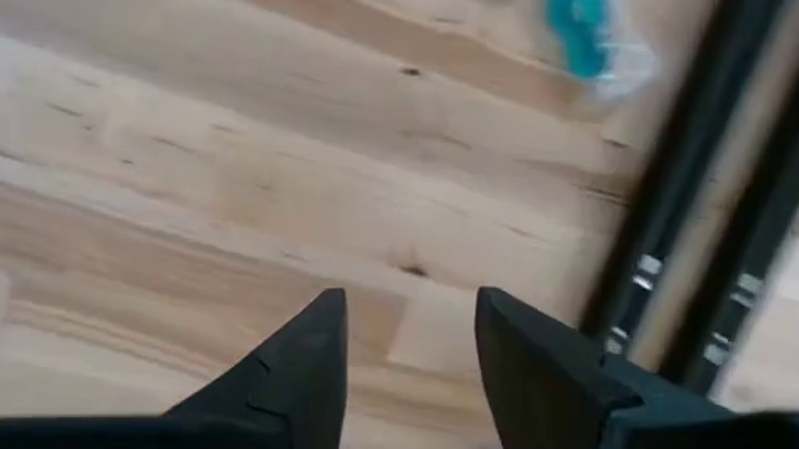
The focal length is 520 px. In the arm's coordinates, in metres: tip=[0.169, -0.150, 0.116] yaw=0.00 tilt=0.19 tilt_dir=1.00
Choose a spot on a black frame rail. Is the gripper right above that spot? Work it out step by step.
Black frame rail: pixel (679, 165)
Where the gripper would land: (365, 207)
Error right in the picture ≈ 0.144 m
Error up in the picture ≈ 0.019 m
Picture right, in the arm's axes = (cos(yaw), sin(yaw)) = (cos(0.00), sin(0.00)) = (1.000, 0.000)
Picture up, in the arm's axes = (-sin(yaw), cos(yaw)) = (0.000, 1.000)
Move = error right · picture right + error up · picture up = 0.144 · (1.000, 0.000) + 0.019 · (0.000, 1.000) = (0.144, 0.019) m
Goal = tip + move = (0.169, -0.150) + (0.144, 0.019) = (0.313, -0.131) m
Distance to move = √(0.144² + 0.019²) = 0.145 m
Lined up (within 0.02 m)? 0.145 ≥ 0.02, so no
